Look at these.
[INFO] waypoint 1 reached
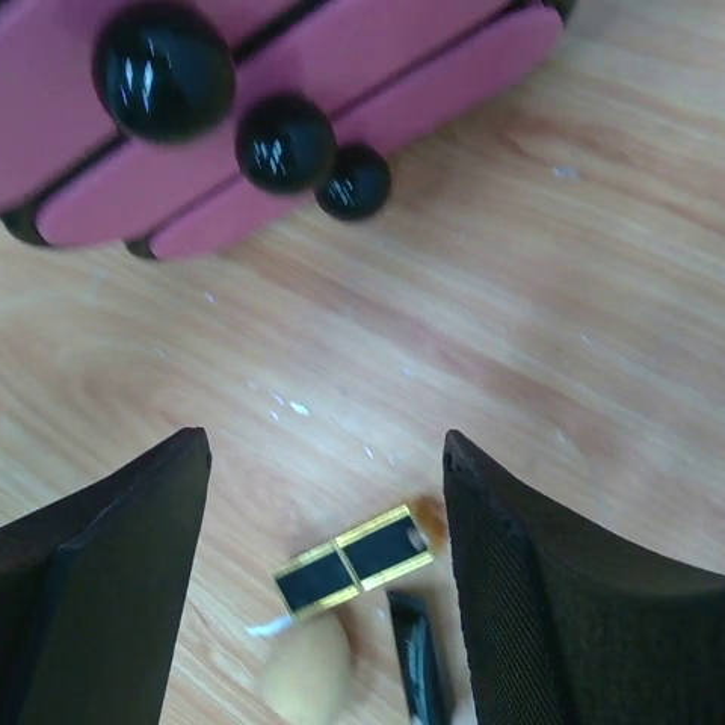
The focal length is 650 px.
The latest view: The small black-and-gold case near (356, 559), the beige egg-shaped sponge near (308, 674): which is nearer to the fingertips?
the small black-and-gold case

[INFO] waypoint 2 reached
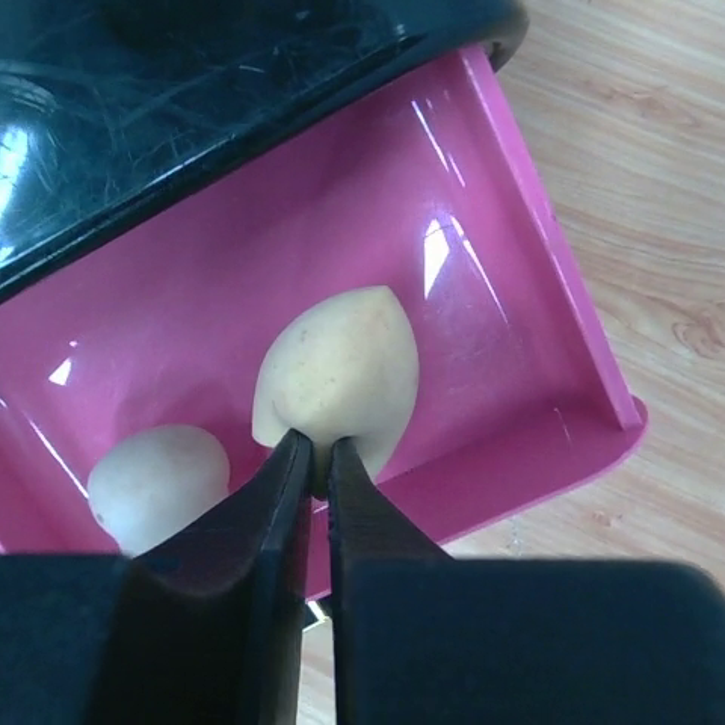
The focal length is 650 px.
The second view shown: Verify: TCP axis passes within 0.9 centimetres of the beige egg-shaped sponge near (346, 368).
no

